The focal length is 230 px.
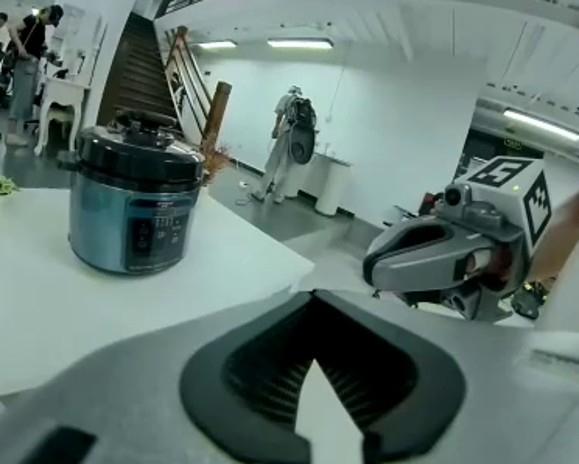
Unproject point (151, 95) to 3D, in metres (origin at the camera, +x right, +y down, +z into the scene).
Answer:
(-2.242, -2.048, 3.031)

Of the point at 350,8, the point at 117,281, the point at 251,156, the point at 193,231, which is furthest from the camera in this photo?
the point at 251,156

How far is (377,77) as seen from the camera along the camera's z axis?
2.697 meters

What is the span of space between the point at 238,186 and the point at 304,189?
3.445 ft

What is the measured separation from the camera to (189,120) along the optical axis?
336.4cm

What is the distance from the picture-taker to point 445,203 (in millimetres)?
213

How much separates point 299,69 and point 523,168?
163.26 inches

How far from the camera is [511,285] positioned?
169 millimetres

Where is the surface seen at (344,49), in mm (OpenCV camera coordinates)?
(841, -2790, 2851)

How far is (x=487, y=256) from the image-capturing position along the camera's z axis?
16.7cm

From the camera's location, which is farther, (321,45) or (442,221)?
(321,45)

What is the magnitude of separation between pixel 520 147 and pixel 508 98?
1713 mm

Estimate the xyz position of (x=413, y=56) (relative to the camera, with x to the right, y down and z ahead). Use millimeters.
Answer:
(1681, -2301, 2342)

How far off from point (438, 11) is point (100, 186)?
295.8 cm

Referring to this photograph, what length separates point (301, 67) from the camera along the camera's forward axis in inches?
130.25

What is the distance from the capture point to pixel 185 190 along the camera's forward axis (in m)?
0.398

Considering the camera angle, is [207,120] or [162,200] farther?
[207,120]

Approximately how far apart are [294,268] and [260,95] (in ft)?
13.562

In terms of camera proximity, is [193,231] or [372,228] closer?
[193,231]

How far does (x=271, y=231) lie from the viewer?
212.6 centimetres

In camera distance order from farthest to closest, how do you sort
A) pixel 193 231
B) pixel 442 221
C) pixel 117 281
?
1. pixel 193 231
2. pixel 117 281
3. pixel 442 221

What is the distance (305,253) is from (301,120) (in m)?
1.453

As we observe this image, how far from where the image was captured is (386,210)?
118.50 inches
